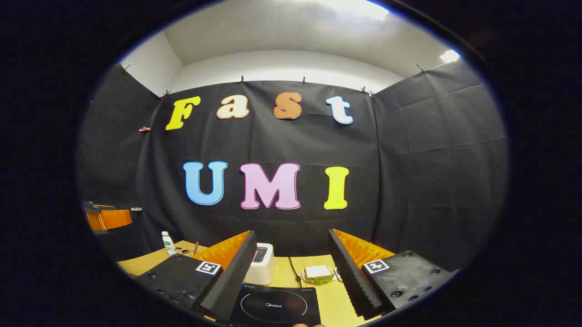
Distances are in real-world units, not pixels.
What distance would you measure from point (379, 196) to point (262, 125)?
1.01 metres

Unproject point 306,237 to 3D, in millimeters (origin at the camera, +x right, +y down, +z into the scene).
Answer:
(96, 517, 833)

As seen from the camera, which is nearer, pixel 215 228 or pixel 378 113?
pixel 215 228

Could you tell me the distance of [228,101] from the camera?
90.6 cm

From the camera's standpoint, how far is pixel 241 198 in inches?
33.02

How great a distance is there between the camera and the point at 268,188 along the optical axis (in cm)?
86.0

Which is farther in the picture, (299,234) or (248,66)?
(248,66)

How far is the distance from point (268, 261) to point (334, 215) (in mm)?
565

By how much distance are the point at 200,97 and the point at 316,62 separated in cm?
118.8

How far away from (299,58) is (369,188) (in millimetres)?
1561

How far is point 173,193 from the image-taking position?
746 millimetres

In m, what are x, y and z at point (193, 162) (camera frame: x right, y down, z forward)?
(-0.654, -0.035, 0.820)

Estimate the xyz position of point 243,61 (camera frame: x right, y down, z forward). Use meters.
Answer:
(-0.469, -1.189, 1.007)

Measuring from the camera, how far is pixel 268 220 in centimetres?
83.2

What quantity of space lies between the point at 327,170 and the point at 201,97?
1136 millimetres

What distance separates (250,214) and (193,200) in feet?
1.38

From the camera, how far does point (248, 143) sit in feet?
2.90

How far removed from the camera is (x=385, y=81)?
1135 millimetres

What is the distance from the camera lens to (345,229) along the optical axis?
865mm

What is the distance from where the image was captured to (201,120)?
85.5cm

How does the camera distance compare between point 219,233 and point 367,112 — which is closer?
point 219,233
